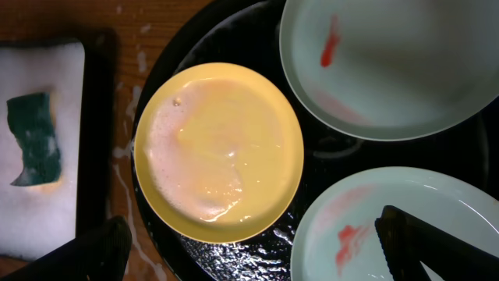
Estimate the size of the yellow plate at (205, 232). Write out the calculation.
True span: about 18.3 cm
Edge pixels: (218, 63), (218, 242)
Apparent span = 242 - 63 = 179 px
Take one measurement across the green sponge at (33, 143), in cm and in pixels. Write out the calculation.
True span: about 11.2 cm
Edge pixels: (31, 94), (36, 184)
Apparent span = sqrt((36 - 31)^2 + (184 - 94)^2) = 90 px
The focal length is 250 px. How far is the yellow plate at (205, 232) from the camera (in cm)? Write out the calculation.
Distance from the camera = focal length * true span / apparent span = 250 * 18.3 / 179 = 25.6 cm
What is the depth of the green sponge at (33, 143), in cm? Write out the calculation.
Distance from the camera = focal length * true span / apparent span = 250 * 11.2 / 90 = 31.1 cm
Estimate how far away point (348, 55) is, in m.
0.232
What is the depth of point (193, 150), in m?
0.281
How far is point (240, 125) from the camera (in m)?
0.268
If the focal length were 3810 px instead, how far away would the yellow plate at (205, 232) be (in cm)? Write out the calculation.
Distance from the camera = focal length * true span / apparent span = 3810 * 18.3 / 179 = 389.5 cm
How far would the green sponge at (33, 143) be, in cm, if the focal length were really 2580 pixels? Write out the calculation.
Distance from the camera = focal length * true span / apparent span = 2580 * 11.2 / 90 = 321.1 cm
